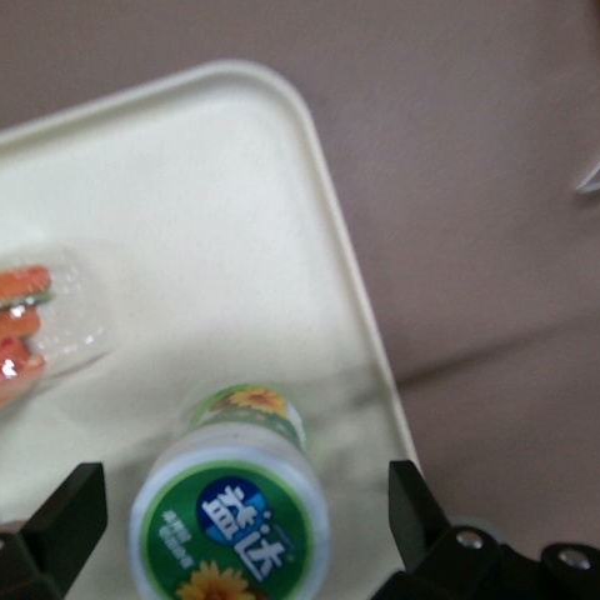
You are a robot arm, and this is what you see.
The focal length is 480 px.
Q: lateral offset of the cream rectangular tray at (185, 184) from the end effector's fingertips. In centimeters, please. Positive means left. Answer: +3.2
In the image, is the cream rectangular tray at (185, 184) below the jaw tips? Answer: no
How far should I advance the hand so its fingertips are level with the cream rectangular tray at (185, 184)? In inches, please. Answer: 2.5
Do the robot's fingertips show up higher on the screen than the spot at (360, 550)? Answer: yes
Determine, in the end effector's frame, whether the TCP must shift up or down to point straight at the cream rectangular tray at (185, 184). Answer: up
